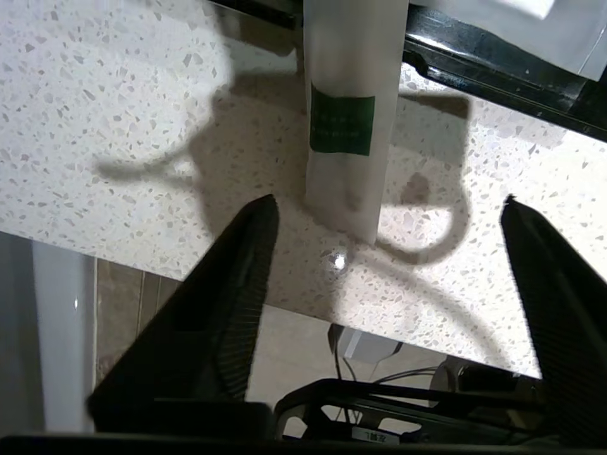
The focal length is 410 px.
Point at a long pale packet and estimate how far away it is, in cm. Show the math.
Position in the image: (344, 114)
Endpoints: (308, 121), (392, 121)
Span in pixels = 392 - 308 = 84 px
True span: about 3.2 cm
Depth = focal length * true span / span in pixels = 410 * 3.2 / 84 = 15.6 cm
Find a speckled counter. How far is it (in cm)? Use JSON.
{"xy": [110, 126], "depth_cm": 19.8}
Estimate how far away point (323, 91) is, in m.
0.146
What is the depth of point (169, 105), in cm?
19.3
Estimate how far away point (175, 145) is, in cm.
20.2
